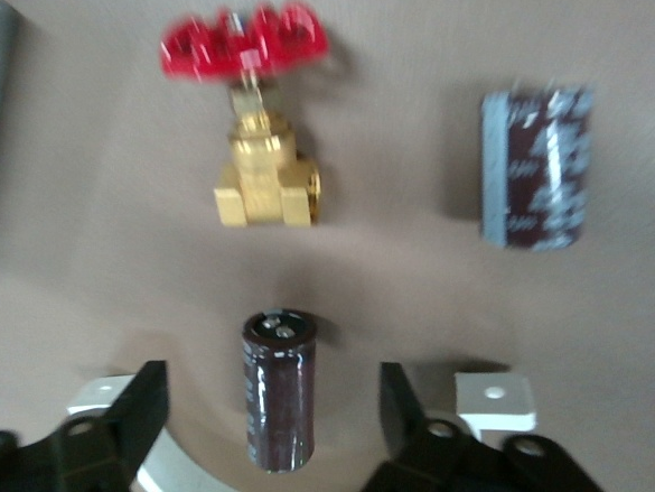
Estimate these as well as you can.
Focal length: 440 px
### how much further forward from the gripper tips to the dark brown capacitor near (278, 335)
That'd be 0.9 cm.

### aligned with the dark brown capacitor near (278, 335) within 0.8 cm? (yes/no)
no

### my fingertips and the red handle near (272, 43), less than 5 cm apart? (yes/no)
no

